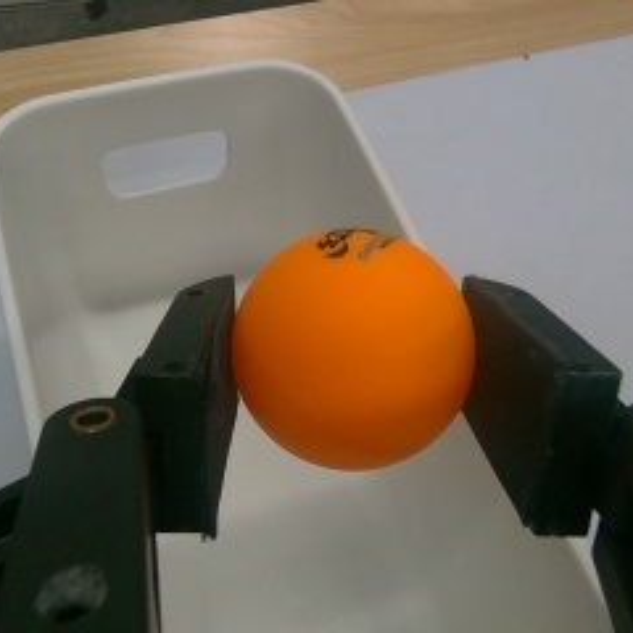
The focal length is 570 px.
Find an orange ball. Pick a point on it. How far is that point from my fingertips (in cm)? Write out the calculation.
Where the fingertips would meet: pixel (341, 326), depth: about 11.2 cm
Orange ball: pixel (354, 338), depth: about 8.6 cm
Forward = object depth - fingertip depth = 8.6 - 11.2 = -2.6 cm
Right of the fingertips: about 0.0 cm
Down from the fingertips: about 0.1 cm
Straight-line distance = sqrt(forward^2 + right^2 + down^2) = sqrt((-2.6)^2 + 0.0^2 + 0.1^2) = 2.6 cm
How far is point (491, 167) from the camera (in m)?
0.291
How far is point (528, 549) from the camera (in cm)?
13.1
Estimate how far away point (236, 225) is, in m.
0.218
